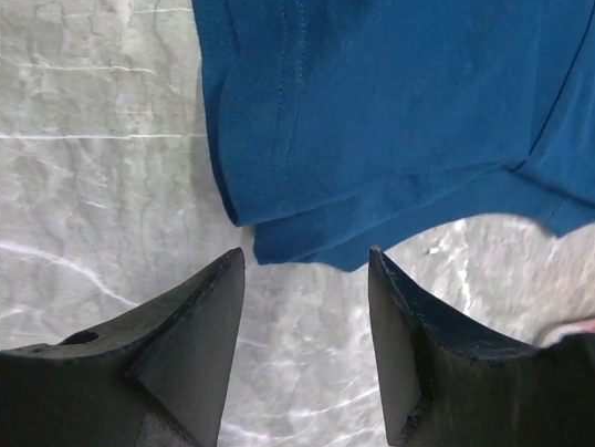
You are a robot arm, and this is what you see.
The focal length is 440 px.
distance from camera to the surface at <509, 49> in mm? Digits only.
167

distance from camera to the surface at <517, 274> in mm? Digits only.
263

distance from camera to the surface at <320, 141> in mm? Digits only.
157

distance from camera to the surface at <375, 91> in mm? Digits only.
162

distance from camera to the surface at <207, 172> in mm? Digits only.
169

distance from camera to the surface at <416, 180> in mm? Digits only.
190

